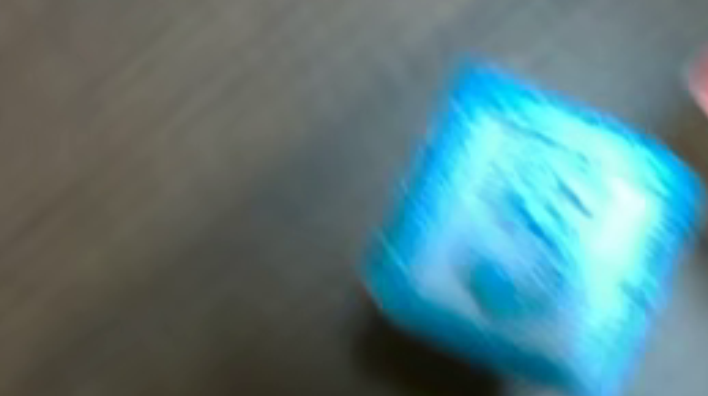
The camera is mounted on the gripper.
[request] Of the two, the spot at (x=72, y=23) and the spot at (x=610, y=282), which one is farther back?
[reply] The spot at (x=72, y=23) is deeper.
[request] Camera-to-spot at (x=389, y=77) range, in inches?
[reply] I'd estimate 5.4 inches.
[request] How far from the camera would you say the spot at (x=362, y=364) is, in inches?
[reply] The spot at (x=362, y=364) sits about 5.1 inches away.
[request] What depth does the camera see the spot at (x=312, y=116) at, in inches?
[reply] That's 5.4 inches.
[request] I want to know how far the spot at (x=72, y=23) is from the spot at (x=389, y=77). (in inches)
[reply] Estimated: 2.0 inches.
